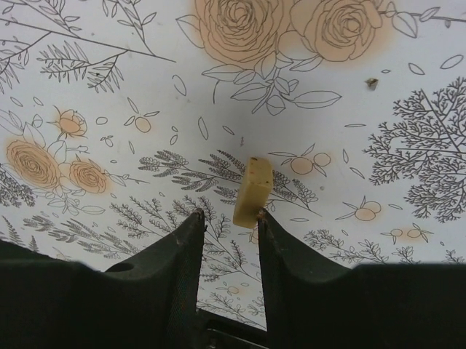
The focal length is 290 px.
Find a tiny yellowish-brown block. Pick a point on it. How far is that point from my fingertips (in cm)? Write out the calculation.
Where the fingertips would meet: pixel (230, 214), depth ≈ 14.9 cm
Tiny yellowish-brown block: pixel (256, 187), depth ≈ 13.6 cm
Forward = object depth - fingertip depth = 13.6 - 14.9 = -1.3 cm
Right of the fingertips ≈ 1.2 cm
Down from the fingertips ≈ -1.5 cm
Distance = √(forward² + right² + down²) = √((-1.3)² + 1.2² + (-1.5)²) = 2.3 cm
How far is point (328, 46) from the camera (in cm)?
11.7
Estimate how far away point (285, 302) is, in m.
0.065
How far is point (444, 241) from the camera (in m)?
0.160
